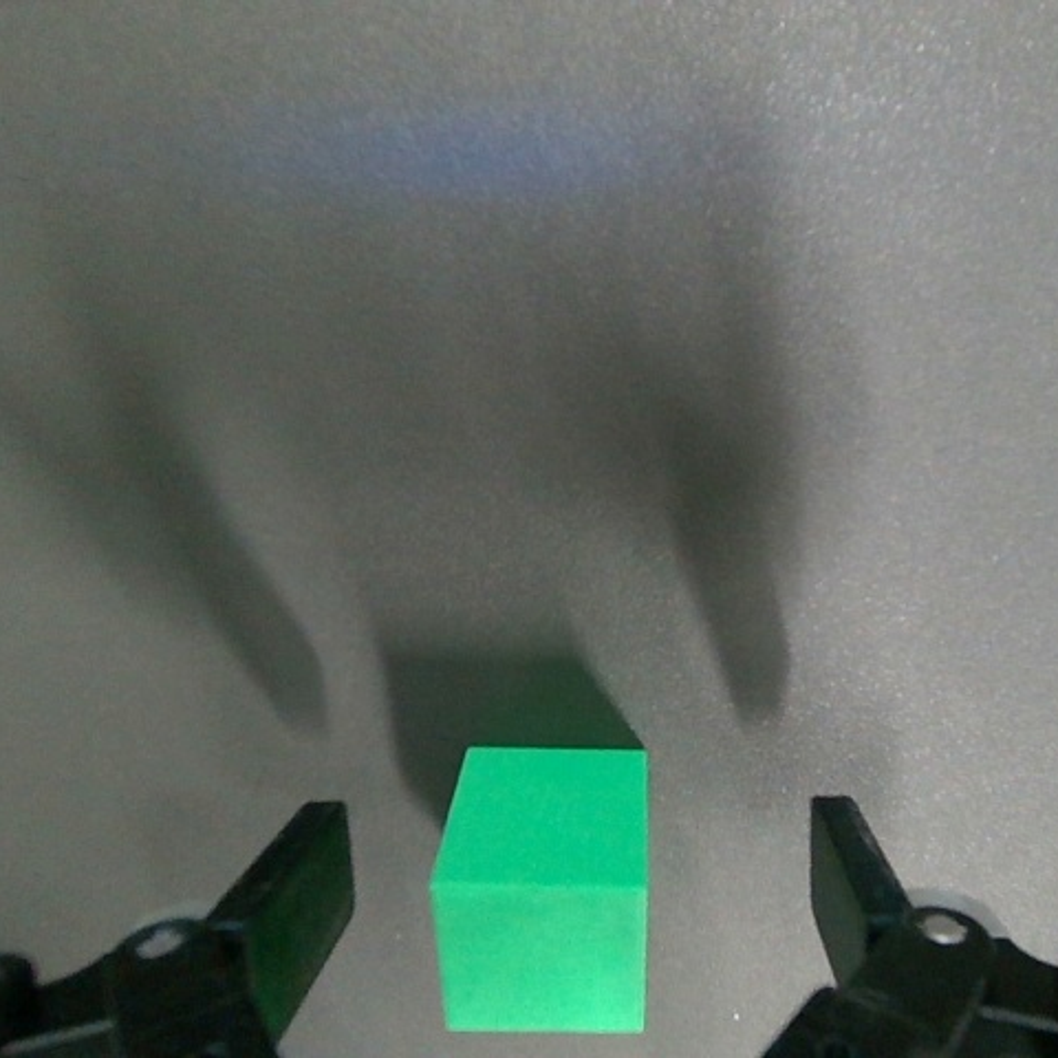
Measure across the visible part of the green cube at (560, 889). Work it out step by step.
Real span ≈ 3.4 cm
Endpoints: (433, 888), (646, 891)
Span in the image = √((646 − 433)² + (891 − 888)²) = 213 px
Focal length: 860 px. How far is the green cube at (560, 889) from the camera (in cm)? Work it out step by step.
Distance = focal length × real span ÷ span in the image = 860 × 3.4 ÷ 213 = 13.7 cm
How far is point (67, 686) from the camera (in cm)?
15.9
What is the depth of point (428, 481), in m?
0.141
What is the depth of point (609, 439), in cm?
13.8
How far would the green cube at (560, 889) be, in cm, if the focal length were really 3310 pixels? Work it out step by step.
Distance = focal length × real span ÷ span in the image = 3310 × 3.4 ÷ 213 = 52.8 cm
